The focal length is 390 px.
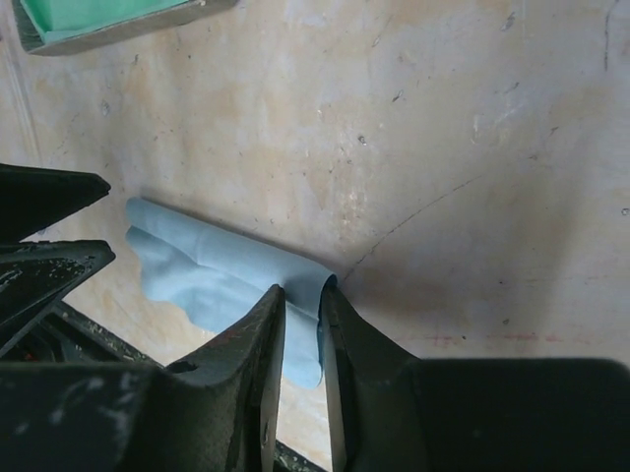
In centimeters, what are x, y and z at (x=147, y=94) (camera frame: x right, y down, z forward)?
(-8.3, -7.1, 18.8)

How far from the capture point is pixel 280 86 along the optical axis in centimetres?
14.0

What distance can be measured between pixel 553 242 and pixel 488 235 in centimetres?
1.6

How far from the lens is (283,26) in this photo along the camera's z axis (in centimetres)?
13.3

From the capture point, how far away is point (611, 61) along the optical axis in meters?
0.085

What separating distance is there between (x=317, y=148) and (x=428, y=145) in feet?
0.134

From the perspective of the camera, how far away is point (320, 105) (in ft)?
0.435

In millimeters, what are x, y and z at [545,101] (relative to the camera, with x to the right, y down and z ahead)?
(57, -34, 94)

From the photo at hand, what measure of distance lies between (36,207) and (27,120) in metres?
0.126

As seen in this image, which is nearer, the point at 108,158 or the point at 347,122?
the point at 347,122

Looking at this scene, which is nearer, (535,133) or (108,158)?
(535,133)

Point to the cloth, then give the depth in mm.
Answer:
(216,265), 173 mm

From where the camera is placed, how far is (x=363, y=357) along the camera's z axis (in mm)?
79

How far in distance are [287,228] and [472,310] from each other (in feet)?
0.246

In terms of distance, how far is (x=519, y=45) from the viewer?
0.094m

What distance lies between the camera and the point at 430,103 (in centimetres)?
11.1

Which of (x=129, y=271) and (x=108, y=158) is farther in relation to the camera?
(x=129, y=271)

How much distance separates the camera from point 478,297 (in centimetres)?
11.8
